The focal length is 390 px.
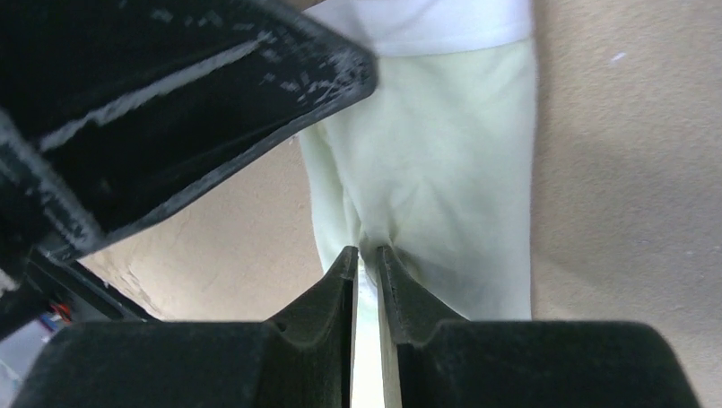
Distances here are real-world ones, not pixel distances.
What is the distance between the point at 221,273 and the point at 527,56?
7.75 inches

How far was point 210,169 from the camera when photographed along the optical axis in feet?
0.32

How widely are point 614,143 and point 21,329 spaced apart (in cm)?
43.4

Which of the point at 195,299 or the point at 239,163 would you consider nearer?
the point at 239,163

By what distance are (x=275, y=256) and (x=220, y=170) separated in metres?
0.11

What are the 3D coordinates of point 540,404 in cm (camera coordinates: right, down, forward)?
(1.4, 1.6, 2.9)

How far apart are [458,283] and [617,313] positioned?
54 millimetres

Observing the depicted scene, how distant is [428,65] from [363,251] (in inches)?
2.87

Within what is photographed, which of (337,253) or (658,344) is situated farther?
(337,253)

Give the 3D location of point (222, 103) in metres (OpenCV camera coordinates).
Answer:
(-0.033, -0.024, 0.094)

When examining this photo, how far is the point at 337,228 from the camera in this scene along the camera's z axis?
0.517ft

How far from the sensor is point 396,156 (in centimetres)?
13.4

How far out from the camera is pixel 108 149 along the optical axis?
0.268 ft

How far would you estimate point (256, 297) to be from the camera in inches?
8.90

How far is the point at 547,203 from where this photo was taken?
12.1 cm

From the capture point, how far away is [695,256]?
109mm

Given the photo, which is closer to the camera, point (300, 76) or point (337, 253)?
point (300, 76)

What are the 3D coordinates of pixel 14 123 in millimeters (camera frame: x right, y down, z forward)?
(-60, -14, 69)

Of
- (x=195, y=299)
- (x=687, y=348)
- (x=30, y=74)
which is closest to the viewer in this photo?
(x=30, y=74)

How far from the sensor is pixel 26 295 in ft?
1.09

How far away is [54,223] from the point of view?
7.4cm

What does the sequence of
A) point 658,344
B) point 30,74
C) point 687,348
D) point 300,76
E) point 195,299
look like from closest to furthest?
point 658,344 < point 30,74 < point 300,76 < point 687,348 < point 195,299

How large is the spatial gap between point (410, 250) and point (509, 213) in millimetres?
39
